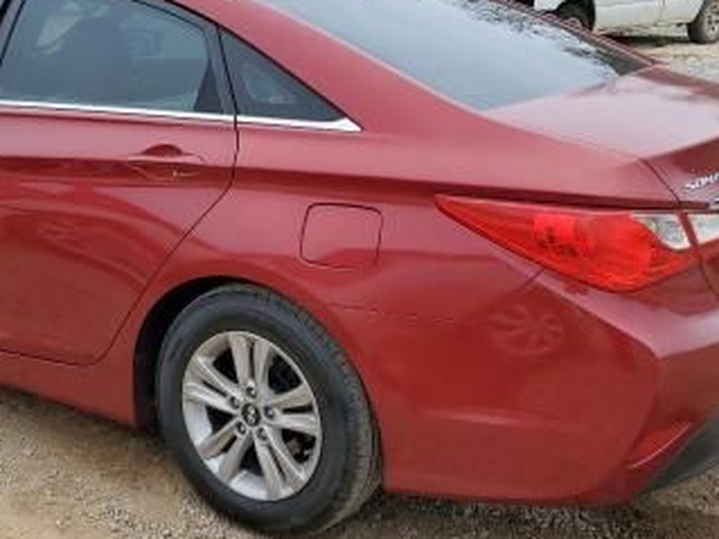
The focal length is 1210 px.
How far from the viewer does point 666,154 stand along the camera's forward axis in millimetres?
2818

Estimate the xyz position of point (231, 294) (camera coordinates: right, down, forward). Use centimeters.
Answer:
(-34, 6, 313)

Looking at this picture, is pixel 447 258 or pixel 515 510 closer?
pixel 447 258

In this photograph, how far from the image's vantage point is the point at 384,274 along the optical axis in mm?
2858

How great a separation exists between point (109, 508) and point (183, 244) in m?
0.85

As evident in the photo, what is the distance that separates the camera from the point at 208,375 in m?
3.25

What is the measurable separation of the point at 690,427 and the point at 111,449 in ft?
6.11

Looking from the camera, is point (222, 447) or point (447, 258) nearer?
point (447, 258)

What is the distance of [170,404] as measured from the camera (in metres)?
3.34

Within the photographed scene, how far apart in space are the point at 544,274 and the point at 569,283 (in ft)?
0.18

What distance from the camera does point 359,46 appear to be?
318 centimetres

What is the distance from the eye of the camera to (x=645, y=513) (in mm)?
3557

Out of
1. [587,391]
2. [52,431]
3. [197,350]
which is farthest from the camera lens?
[52,431]

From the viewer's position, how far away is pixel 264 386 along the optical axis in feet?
10.4

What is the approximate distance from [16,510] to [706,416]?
190 centimetres

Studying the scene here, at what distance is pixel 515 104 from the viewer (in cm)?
308

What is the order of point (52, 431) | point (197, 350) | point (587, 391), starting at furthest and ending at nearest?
point (52, 431) > point (197, 350) > point (587, 391)

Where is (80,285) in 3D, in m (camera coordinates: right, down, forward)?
(-0.81, 0.05, 3.43)

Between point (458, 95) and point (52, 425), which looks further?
point (52, 425)

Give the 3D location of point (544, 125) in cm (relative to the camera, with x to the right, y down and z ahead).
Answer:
(43, -34, 292)

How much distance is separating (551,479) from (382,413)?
0.42 metres

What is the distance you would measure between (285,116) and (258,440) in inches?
34.0

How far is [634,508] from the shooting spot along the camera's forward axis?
3586 millimetres
